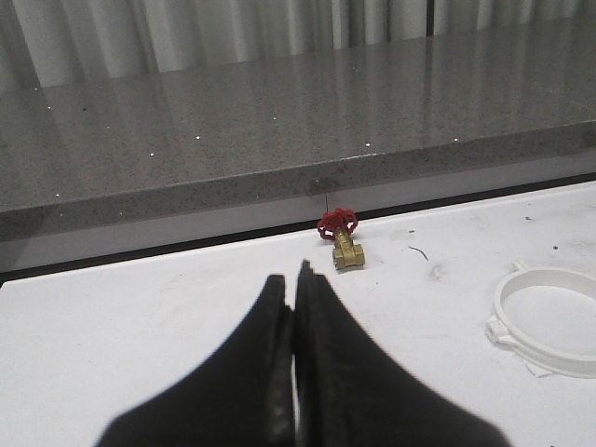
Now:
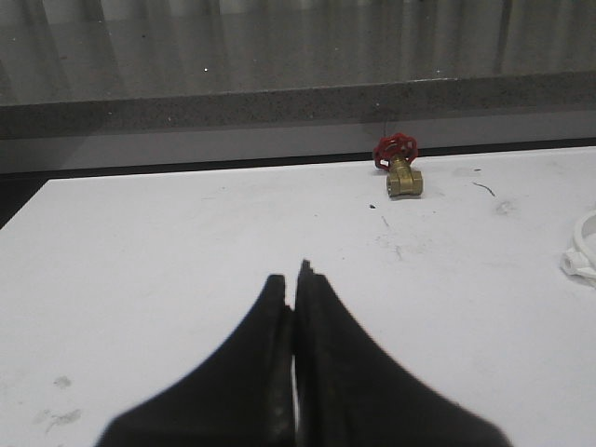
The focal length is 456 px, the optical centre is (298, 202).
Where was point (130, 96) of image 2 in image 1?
[80, 196]
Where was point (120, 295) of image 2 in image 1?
[92, 414]
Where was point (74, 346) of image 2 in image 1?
out of view
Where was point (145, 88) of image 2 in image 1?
[94, 183]
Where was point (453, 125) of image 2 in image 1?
[386, 191]
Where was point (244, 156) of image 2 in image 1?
[197, 238]
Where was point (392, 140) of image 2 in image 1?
[334, 215]
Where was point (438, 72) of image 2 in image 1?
[367, 145]
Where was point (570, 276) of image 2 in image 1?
[494, 343]
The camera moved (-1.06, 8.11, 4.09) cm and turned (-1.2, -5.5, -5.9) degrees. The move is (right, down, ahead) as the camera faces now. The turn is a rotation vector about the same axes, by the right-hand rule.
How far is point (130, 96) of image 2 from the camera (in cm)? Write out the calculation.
Same point in image 1: (80, 196)
Lens distortion: small
Corrected for the turn = (80, 196) rotated by (1.2, 5.5, 5.9) degrees = (133, 168)
Shift in y = 168 - 96 = 72 px
Pixels from centre = 168 - 202 = -34 px
Depth = (focal length * move down - pixels from centre * move ahead) / shift = (456 * 8.11 - (-34) * 4.09) / 72 = (3698.16 - (-139.06)) / 72 = 3837.22 / 72 = 53.3 cm
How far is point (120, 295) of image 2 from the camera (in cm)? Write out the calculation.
Same point in image 1: (92, 414)
Lens distortion: small
Corrected for the turn = (92, 414) rotated by (1.2, 5.5, 5.9) degrees = (125, 376)
Shift in y = 376 - 295 = 81 px
Pixels from centre = 376 - 202 = 174 px
Depth = (focal length * move down - pixels from centre * move ahead) / shift = (456 * 8.11 - 174 * 4.09) / 81 = (3698.16 - 711.66) / 81 = 2986.5 / 81 = 36.9 cm
